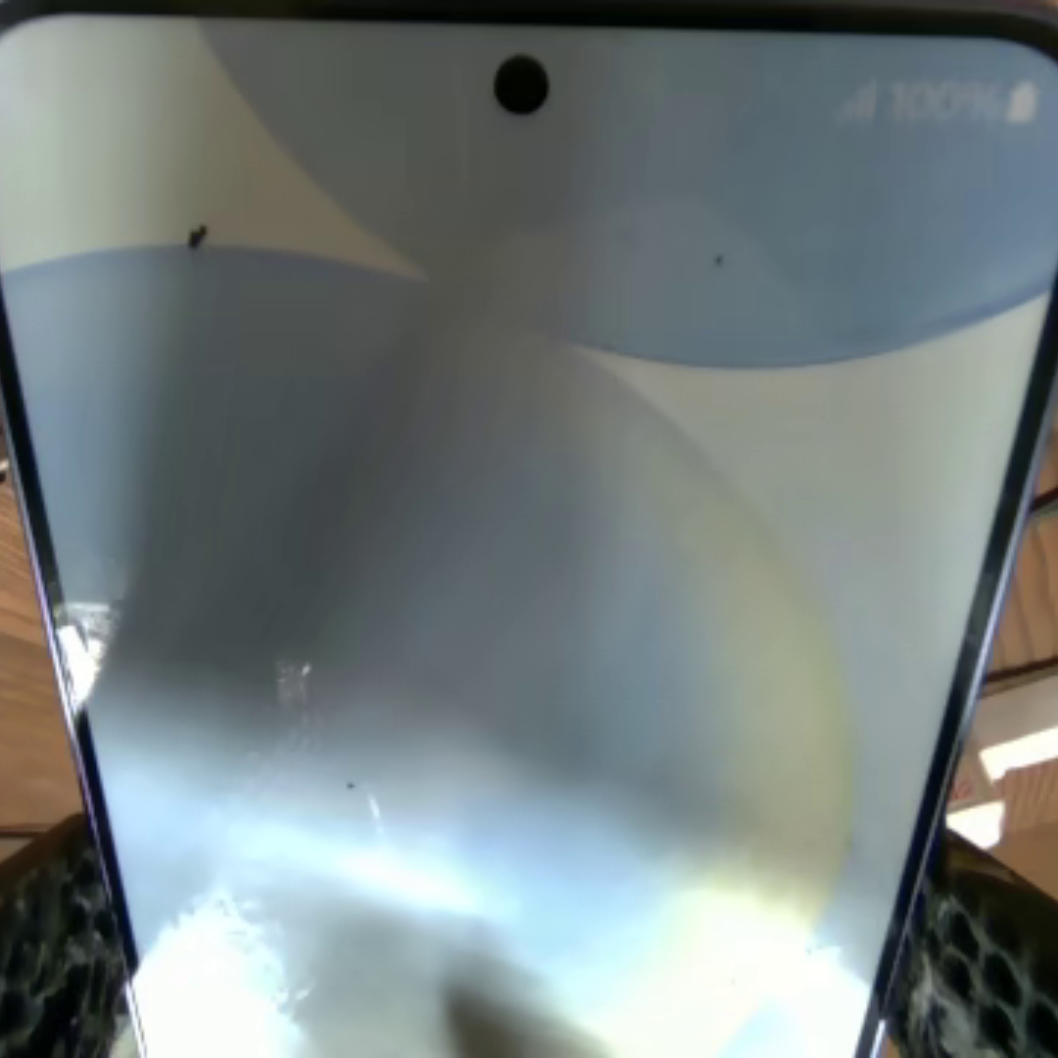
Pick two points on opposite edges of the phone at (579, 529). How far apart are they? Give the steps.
Actual size ≈ 7.3 cm
Endpoints: (27, 529), (1018, 529)
Size in pixels = 1018 − 27 = 991 px
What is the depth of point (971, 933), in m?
0.08
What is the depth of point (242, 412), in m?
0.07
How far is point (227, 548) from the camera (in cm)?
7.1
